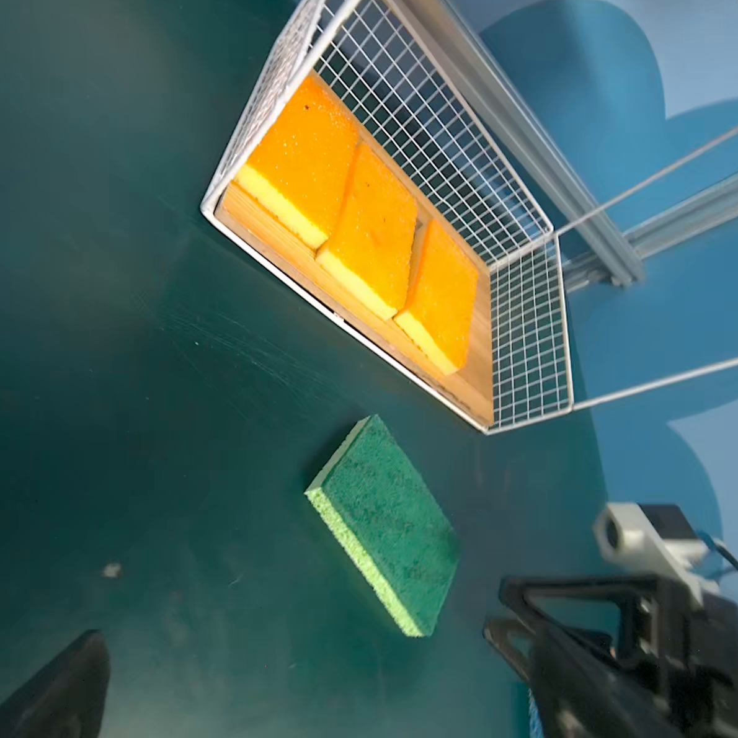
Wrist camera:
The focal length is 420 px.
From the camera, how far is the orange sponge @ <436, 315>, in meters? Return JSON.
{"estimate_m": 0.32}
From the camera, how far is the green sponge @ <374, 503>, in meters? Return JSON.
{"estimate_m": 0.25}
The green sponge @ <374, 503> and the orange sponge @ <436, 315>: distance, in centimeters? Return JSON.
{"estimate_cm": 15}
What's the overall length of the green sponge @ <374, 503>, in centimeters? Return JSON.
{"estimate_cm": 12}
